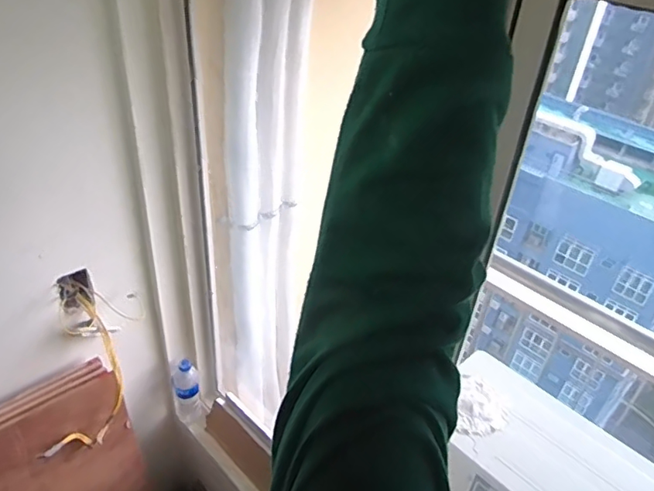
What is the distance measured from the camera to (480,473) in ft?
3.772

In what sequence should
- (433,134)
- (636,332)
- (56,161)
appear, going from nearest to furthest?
(433,134) → (56,161) → (636,332)

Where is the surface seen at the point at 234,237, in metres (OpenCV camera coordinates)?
(-0.207, -0.018, 1.186)

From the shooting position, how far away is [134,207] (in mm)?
1045

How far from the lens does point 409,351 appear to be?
10.72 inches

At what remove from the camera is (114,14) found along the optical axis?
2.774 feet

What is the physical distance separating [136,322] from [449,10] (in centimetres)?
104.9

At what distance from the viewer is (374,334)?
0.275 m

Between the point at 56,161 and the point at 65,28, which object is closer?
the point at 65,28

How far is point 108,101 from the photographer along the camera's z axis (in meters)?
0.929

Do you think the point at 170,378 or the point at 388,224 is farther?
the point at 170,378

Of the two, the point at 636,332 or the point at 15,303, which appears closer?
the point at 15,303

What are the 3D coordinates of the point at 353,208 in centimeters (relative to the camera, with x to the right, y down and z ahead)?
(1.5, -2.0, 29.2)

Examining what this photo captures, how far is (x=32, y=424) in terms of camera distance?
3.352ft

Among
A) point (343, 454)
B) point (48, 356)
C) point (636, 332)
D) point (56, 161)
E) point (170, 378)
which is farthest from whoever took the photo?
point (636, 332)

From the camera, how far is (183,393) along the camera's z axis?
1.310m

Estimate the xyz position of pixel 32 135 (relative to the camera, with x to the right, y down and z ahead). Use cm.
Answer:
(-50.4, -18.9, 90.6)

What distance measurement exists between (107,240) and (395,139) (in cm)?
90.8

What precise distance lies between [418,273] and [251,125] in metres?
0.867

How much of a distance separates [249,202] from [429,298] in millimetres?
908

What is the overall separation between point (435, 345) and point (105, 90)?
83.6cm

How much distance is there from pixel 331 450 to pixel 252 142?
0.920m

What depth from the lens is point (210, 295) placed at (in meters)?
1.238
